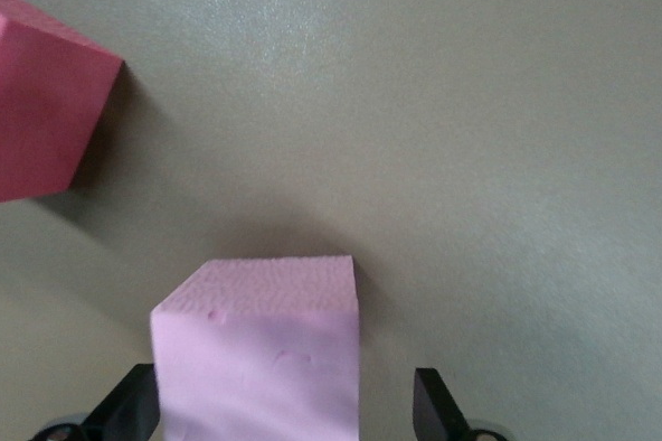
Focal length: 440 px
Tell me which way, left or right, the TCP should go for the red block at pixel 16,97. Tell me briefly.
Relative to the gripper, the red block at pixel 16,97 is on the left.
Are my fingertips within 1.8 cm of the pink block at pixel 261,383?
no
